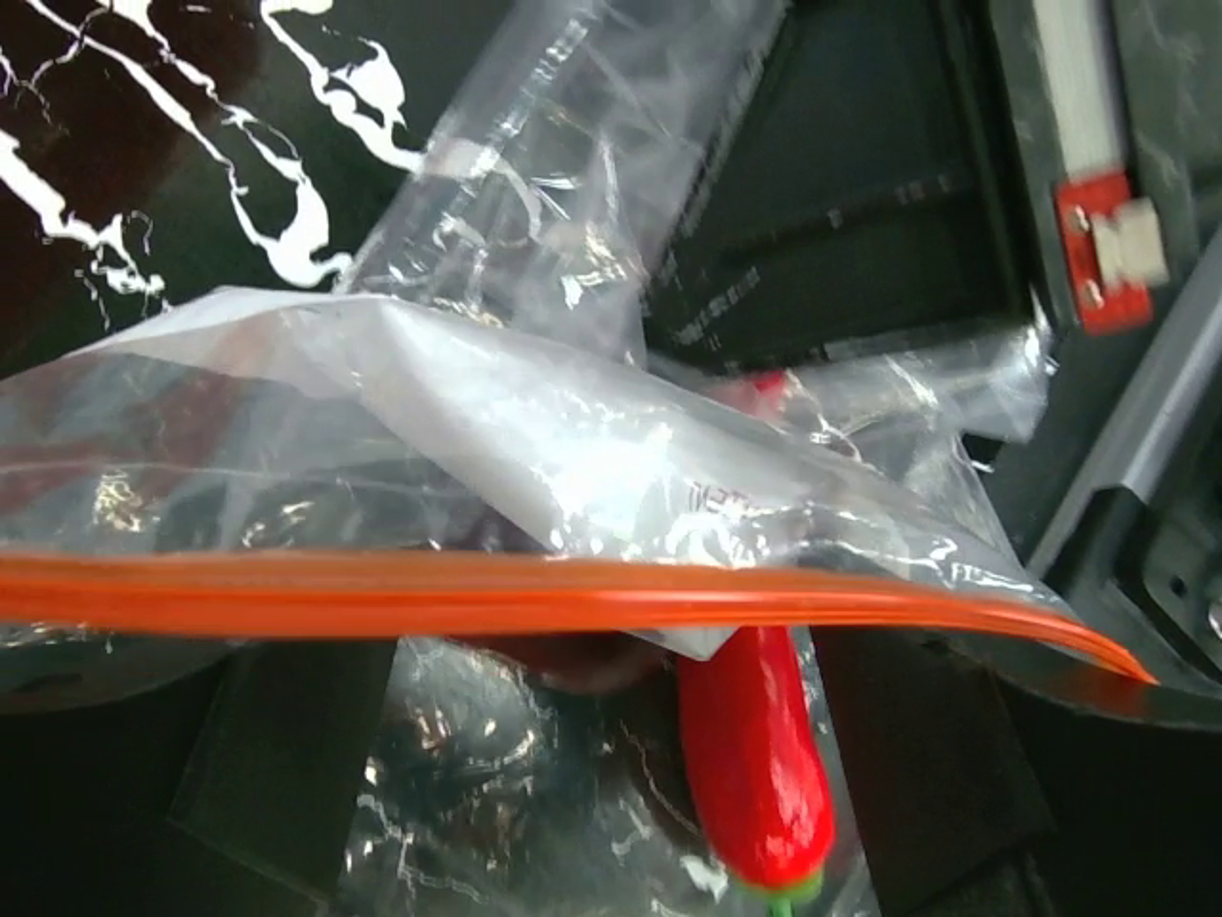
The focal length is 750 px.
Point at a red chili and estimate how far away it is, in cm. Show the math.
Pixel: (755, 761)
Edges: (691, 789), (819, 758)
Size in the image = √((819 - 691)² + (789 - 758)²) = 132 px
Real size ≈ 3.0 cm
Depth = focal length · real size / size in the image = 750 · 3.0 / 132 = 17.0 cm
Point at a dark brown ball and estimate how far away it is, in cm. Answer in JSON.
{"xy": [573, 660], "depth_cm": 17.7}
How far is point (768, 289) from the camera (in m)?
0.135
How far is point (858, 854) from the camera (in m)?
0.196
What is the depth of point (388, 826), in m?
0.159
